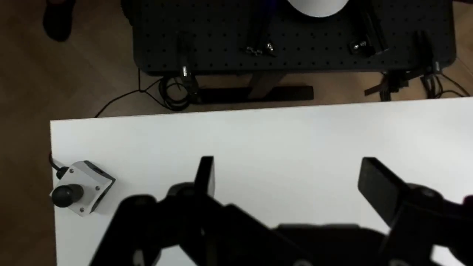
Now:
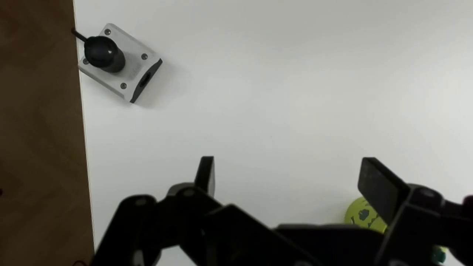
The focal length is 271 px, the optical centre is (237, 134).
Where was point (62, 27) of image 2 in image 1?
[55, 86]
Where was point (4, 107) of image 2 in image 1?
[2, 156]
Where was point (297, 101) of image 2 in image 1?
hidden
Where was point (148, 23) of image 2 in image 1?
[105, 151]
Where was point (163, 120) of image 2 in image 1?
hidden
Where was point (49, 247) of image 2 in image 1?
out of view
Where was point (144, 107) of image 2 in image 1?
[101, 214]
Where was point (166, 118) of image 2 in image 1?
hidden
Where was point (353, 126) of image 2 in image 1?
hidden
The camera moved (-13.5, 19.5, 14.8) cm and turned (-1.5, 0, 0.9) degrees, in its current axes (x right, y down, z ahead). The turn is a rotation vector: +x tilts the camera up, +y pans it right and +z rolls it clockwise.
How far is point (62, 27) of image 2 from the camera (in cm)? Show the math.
In image 1: (55, 86)
Lens distortion: small
With the camera's turn undone = (55, 86) rotated by (1.5, 0, -0.9) degrees = (53, 82)
Parallax in y = 82 - 27 = 55 px
Pixels from centre = 82 - 134 = -52 px
Depth = (focal length * move down - pixels from centre * move ahead) / parallax = (271 * 19.5 - (-52) * 14.8) / 55 = (5284.5 - (-769.6)) / 55 = 6054.1 / 55 = 110.1 cm
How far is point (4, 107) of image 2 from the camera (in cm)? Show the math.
In image 1: (2, 156)
Lens distortion: small
With the camera's turn undone = (2, 156) rotated by (1.5, 0, -0.9) degrees = (3, 153)
Parallax in y = 153 - 107 = 46 px
Pixels from centre = 153 - 134 = 19 px
Depth = (focal length * move down - pixels from centre * move ahead) / parallax = (271 * 19.5 - 19 * 14.8) / 46 = (5284.5 - 281.2) / 46 = 5003.3 / 46 = 108.8 cm
